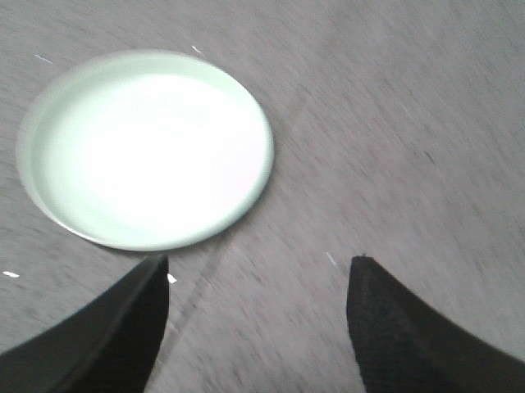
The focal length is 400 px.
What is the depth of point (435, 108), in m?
0.38
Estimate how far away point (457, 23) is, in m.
0.45
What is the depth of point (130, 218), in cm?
29.2
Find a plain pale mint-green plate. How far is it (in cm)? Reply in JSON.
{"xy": [144, 149], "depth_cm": 32.4}
